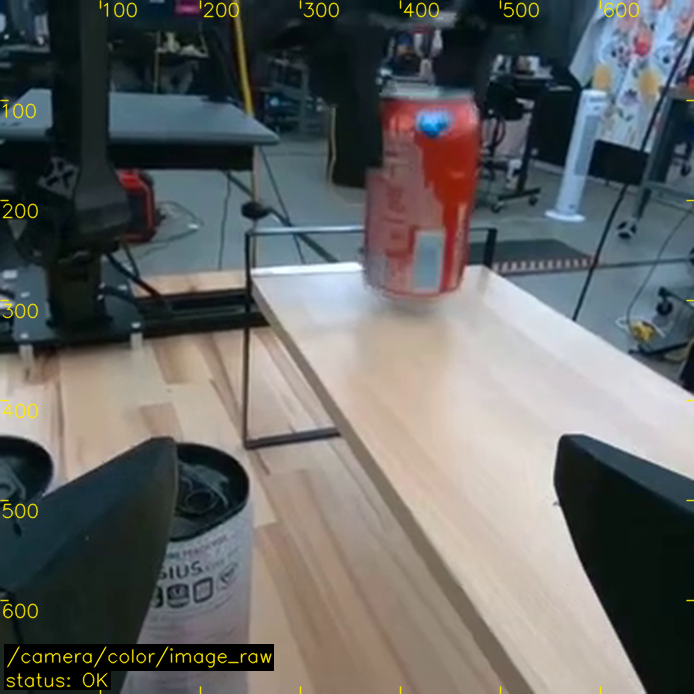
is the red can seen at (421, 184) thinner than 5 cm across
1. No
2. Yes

1. No

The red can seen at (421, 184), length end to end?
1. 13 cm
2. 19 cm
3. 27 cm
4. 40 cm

1. 13 cm

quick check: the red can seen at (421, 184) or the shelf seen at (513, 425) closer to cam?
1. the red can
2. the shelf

2. the shelf

